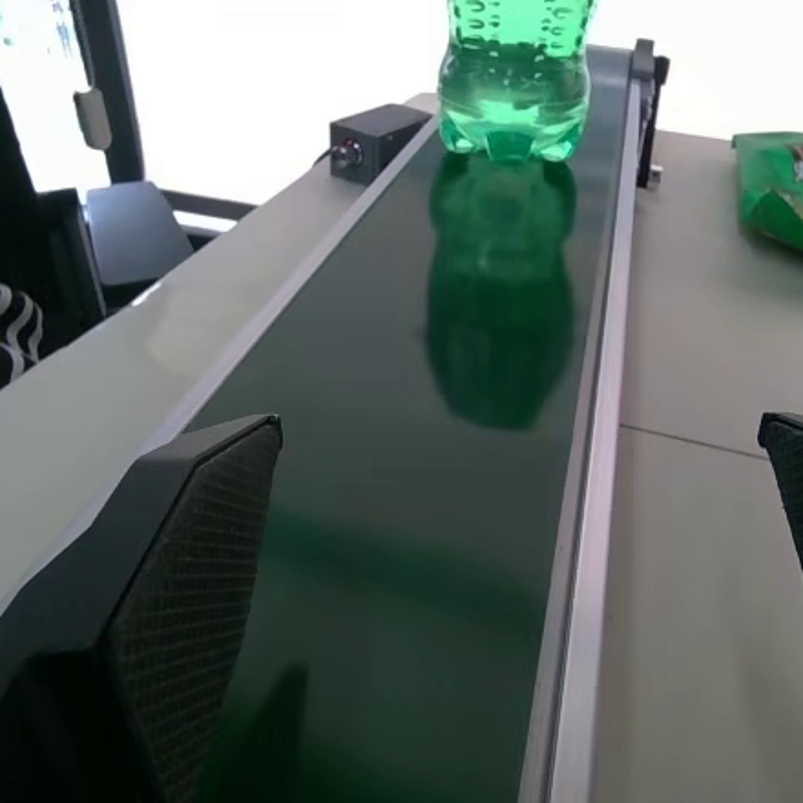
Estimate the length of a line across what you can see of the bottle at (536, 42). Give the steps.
Physical size ≈ 5.3 cm
Opposite edges: (450, 39), (585, 45)
Size in pixels = sqrt((585 - 450)^2 + (45 - 39)^2) = 135 px
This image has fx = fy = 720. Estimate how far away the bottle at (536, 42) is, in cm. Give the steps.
Distance = focal length * physical size / size in pixels = 720 * 5.3 / 135 = 28.3 cm
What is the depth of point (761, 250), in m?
0.41
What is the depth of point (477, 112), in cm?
29.1
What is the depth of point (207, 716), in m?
0.07
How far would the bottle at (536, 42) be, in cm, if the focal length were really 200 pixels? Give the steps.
Distance = focal length * physical size / size in pixels = 200 * 5.3 / 135 = 7.9 cm
